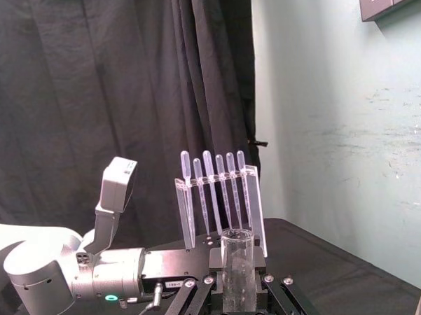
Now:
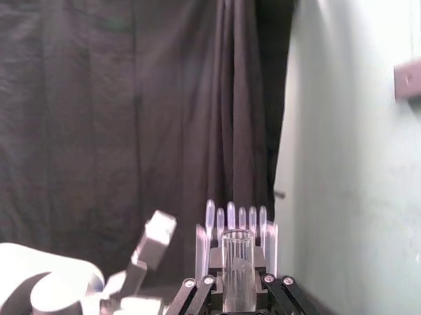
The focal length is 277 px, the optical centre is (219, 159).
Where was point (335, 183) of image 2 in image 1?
[314, 121]
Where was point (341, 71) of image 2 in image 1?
[306, 3]
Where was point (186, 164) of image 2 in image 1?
[164, 127]
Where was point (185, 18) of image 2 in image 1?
out of view
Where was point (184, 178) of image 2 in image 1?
[164, 143]
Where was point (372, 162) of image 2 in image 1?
[346, 93]
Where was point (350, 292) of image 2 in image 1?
[340, 223]
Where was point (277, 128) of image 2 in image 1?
[249, 76]
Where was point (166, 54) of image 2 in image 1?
[120, 13]
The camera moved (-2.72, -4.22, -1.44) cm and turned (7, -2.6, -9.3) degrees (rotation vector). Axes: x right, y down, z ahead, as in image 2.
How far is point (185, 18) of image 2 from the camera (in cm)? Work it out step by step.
Match in image 1: out of view, so can't triangulate
Depth ≈ 122.3 cm
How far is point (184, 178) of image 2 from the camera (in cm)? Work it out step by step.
Match in image 1: (164, 143)
Lens distortion: small
Without the rotation = (164, 143) rotated by (-7, 2.6, 9.3) degrees = (178, 169)
Parallax in y = 169 − 178 = -9 px, too small to triangulate
Depth ≈ 122.4 cm
